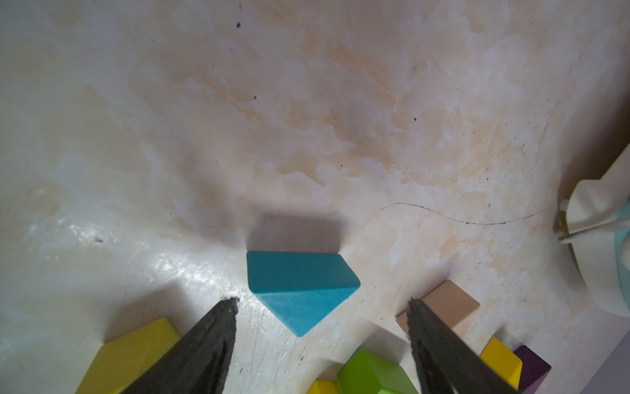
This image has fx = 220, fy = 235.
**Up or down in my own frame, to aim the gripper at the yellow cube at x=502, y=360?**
down

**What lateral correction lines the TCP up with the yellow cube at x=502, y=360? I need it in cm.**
right 19.8

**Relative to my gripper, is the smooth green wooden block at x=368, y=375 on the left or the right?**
right

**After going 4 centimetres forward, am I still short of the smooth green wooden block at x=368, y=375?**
no

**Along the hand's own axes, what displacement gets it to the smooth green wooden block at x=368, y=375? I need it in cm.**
right 3.7, down 9.4, forward 2.1

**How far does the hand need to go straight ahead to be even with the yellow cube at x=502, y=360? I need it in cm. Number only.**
6.9

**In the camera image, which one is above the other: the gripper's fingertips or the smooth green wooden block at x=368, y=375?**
the gripper's fingertips

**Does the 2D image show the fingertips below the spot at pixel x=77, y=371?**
no

